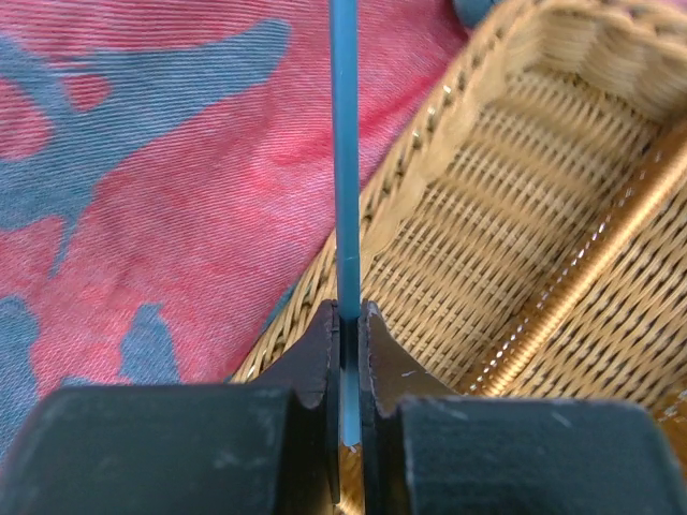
Q1. Where along the depth axis is the slim blue utensil handle at (344, 161), counting from the camera, in cm? Format: JSON
A1. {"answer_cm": 10.0}

Q2. i need the depth for the woven tray at (419, 161)
[cm] Format: JSON
A2. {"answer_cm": 20.5}

Q3. Give the depth of the red cushion at (161, 161) relative to the camera. [cm] Format: JSON
A3. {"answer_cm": 16.0}

Q4. Find the distance between pixel (564, 287) and the camera. [cm] Format: JSON
A4. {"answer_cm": 19.0}

Q5. Roughly how far is the slim blue utensil handle at (344, 161) from the woven tray at (419, 161) in the actual scene, in cm? Format: JSON
A5. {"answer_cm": 11.4}

Q6. Depth estimate for pixel (170, 55), please. [cm] Format: JSON
A6. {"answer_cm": 14.1}

Q7. How much is the distance from pixel (251, 48) to the red cushion at (161, 161), in cm? Format: JSON
A7. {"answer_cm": 5.6}

